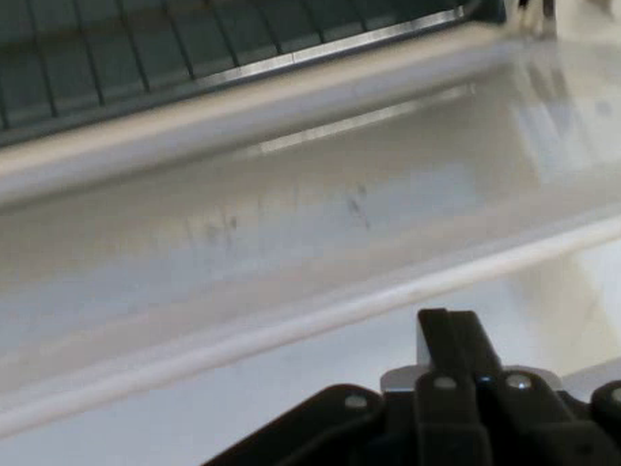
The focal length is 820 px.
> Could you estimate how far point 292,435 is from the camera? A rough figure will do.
12 centimetres
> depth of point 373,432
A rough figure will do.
13 centimetres
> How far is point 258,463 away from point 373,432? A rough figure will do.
2 centimetres
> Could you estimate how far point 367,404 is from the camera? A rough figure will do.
13 centimetres
